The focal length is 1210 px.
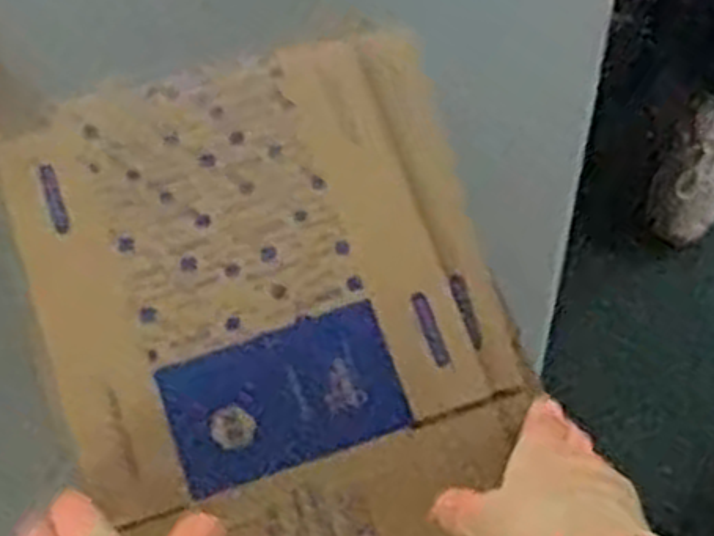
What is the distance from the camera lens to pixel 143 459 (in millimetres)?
614

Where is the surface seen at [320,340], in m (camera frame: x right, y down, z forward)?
(-0.019, 0.038, 0.641)

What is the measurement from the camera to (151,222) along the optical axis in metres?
0.675

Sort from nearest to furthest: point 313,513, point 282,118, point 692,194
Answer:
point 313,513 → point 282,118 → point 692,194

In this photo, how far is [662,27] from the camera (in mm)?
1350

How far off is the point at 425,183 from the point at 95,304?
189 mm

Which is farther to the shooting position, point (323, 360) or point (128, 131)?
point (128, 131)

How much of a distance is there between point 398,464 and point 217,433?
94 millimetres

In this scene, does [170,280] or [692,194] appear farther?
[692,194]

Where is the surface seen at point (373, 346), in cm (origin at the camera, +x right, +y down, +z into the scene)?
(0.9, 4.2, 63.8)

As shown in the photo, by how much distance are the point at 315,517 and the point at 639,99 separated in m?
0.929

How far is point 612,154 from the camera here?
4.713ft

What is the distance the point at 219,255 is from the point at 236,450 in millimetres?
112

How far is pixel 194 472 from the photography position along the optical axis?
2.009ft

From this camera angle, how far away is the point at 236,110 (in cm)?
70.1

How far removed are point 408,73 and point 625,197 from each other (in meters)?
0.823

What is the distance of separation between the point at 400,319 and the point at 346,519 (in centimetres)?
11.0

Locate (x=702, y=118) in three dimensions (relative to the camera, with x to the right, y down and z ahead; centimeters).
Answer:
(41.0, -17.8, 141.5)

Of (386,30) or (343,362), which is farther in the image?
(386,30)

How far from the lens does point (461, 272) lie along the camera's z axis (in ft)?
2.160

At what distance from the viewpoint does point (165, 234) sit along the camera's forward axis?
2.206ft

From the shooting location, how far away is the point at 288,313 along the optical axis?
2.130 ft

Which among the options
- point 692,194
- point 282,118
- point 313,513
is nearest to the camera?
point 313,513
